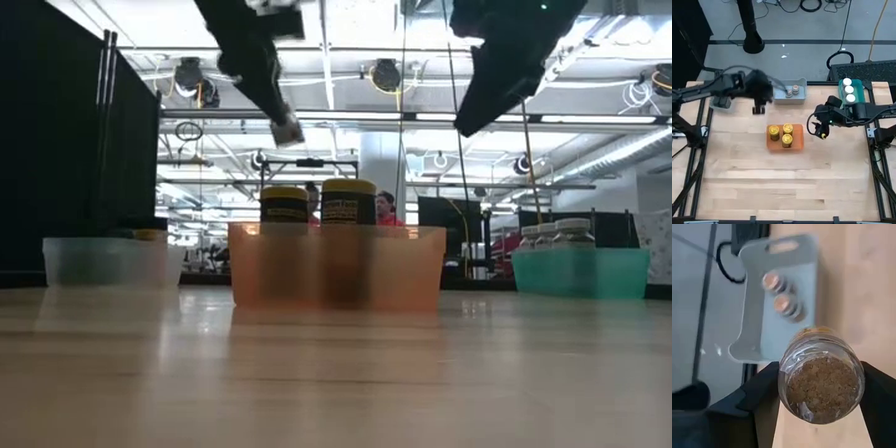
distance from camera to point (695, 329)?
172.1 centimetres
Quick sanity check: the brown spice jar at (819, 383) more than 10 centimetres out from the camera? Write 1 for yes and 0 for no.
0
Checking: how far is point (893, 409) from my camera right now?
6.4 centimetres
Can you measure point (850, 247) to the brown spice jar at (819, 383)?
32.2 centimetres
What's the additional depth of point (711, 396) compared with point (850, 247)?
121.3 centimetres
